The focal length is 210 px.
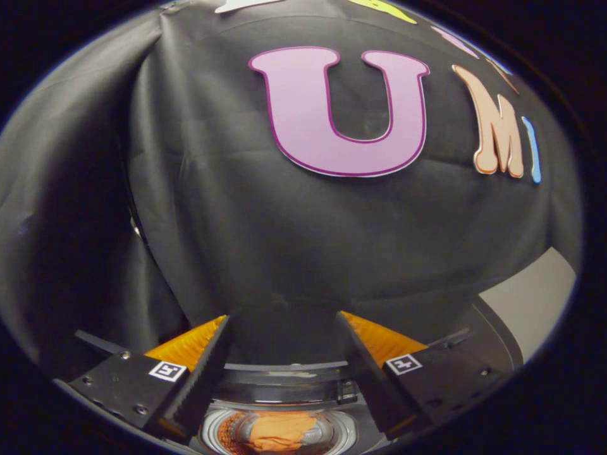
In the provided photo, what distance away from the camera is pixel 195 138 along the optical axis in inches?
9.56

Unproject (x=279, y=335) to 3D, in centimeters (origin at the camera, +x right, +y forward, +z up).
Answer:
(-4.2, 34.8, -23.9)

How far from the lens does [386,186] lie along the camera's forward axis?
11.01 inches

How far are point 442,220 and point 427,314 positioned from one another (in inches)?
9.47

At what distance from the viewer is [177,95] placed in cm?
19.7

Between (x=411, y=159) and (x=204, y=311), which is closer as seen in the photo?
(x=411, y=159)

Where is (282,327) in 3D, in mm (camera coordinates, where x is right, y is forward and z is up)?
(-37, 348, -217)

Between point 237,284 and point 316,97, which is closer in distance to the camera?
point 316,97

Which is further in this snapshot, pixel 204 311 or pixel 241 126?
pixel 204 311

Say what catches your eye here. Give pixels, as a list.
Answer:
- orange garment (281, 433)
- pale panel (533, 303)

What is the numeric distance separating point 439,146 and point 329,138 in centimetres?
17.2

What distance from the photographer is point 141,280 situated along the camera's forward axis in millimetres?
274

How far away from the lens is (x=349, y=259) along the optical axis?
32.5 cm

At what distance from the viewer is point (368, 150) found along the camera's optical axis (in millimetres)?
256

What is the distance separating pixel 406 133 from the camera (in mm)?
235

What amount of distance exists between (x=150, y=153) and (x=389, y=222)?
0.385 m

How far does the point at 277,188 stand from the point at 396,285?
0.284 meters

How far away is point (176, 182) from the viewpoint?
0.258 metres
